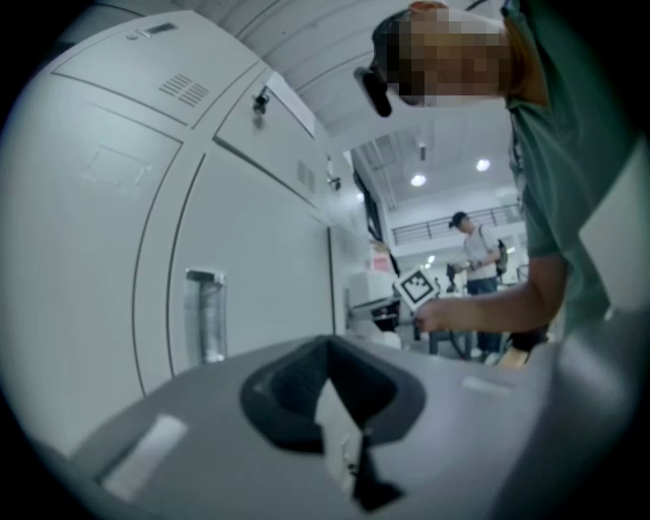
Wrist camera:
* **camera-nearest of pixel (381,200) and pixel (368,169):** pixel (368,169)
* **estimated depth of pixel (383,265):** 0.9 metres
* **depth to pixel (420,260):** 5.4 metres
